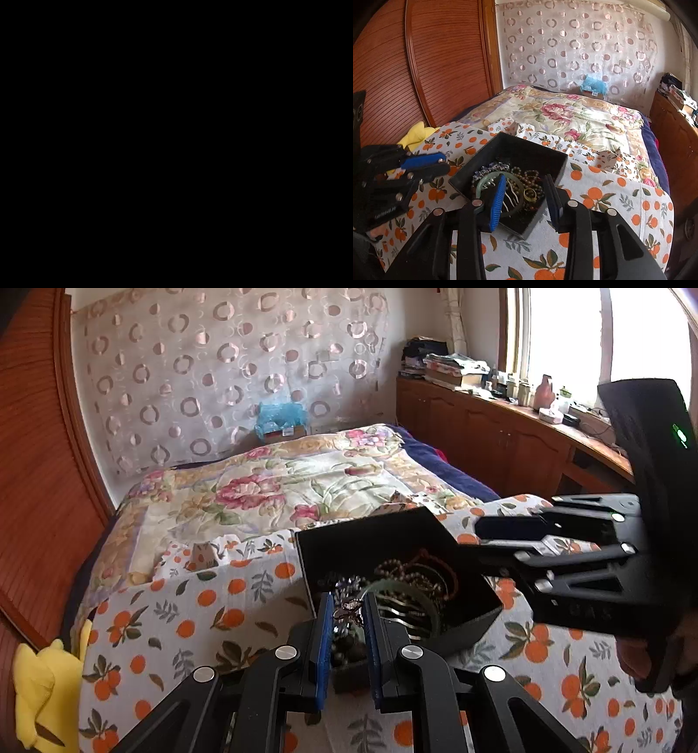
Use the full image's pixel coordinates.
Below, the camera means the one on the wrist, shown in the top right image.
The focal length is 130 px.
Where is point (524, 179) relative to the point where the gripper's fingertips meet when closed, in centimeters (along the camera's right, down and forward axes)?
(-0.3, 1.8, 7.5)

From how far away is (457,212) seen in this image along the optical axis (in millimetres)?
71

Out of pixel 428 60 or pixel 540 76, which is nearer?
pixel 428 60

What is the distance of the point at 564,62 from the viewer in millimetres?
1537

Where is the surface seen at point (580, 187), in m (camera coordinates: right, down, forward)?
(0.093, 0.070, 0.200)

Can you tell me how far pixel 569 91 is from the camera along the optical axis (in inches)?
70.40

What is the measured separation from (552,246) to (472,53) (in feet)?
4.147

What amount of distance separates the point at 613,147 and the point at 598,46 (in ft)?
4.839

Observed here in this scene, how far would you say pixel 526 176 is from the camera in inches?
8.30

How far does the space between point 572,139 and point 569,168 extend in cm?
52.1

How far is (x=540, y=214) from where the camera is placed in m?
0.152

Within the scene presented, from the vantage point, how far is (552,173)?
0.203 metres

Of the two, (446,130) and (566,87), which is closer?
(446,130)

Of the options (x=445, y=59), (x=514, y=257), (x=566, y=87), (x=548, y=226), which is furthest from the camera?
(x=566, y=87)

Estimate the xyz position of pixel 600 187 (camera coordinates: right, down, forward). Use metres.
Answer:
(0.129, 0.072, 0.194)

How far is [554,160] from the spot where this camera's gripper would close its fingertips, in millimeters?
78

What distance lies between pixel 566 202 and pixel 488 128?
26.48 inches

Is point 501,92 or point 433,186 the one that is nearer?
point 433,186

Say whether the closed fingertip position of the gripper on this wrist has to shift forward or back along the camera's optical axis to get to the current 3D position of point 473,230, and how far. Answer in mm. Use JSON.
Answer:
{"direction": "back", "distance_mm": 75}

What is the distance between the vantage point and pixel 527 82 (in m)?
1.988

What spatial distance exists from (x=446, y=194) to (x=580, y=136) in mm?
722

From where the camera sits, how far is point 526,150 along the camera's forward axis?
8.51 inches

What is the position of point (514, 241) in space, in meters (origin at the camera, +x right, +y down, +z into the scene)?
(-0.014, 0.132, 0.146)

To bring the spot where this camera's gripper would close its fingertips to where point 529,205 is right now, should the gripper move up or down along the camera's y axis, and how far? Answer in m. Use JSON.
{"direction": "down", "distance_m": 0.047}

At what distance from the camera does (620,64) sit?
3.806ft

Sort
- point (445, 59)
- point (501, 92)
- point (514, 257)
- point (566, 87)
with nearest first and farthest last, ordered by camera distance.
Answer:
point (514, 257)
point (445, 59)
point (501, 92)
point (566, 87)

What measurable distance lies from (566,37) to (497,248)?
2.031 metres
